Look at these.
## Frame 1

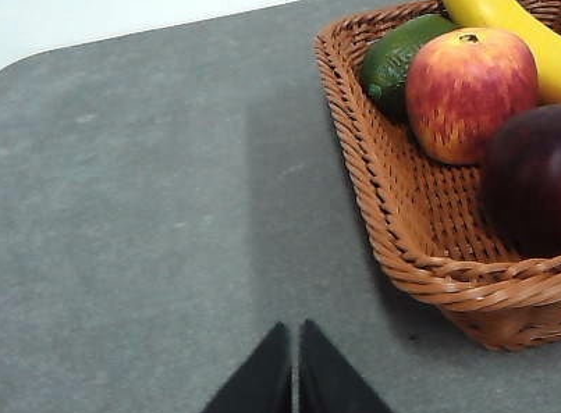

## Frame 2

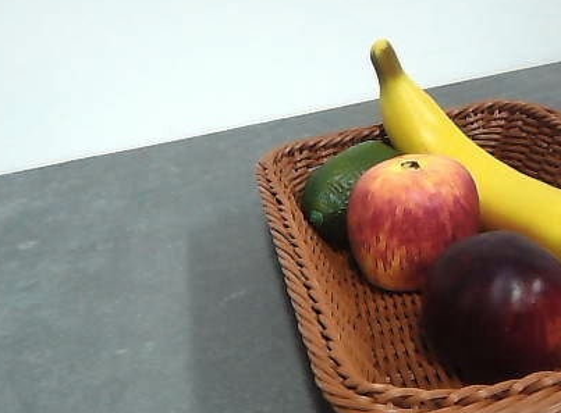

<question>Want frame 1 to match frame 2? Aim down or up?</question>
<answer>up</answer>
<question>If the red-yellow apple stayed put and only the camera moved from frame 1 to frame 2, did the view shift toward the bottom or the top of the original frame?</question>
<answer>the top</answer>
